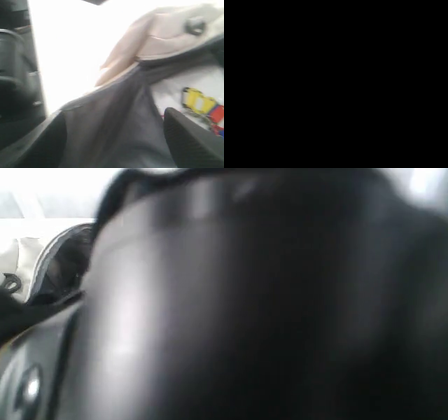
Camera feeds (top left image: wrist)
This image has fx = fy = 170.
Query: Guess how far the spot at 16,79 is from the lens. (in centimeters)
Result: Approximately 34.8 centimeters.
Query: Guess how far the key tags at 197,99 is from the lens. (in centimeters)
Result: Approximately 35.3 centimeters.
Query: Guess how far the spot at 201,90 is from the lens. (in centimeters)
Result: Approximately 37.0 centimeters.
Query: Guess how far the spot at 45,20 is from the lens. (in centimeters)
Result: Approximately 47.5 centimeters.
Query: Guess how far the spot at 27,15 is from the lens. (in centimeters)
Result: Approximately 50.6 centimeters.
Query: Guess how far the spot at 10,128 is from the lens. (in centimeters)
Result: Approximately 35.0 centimeters.
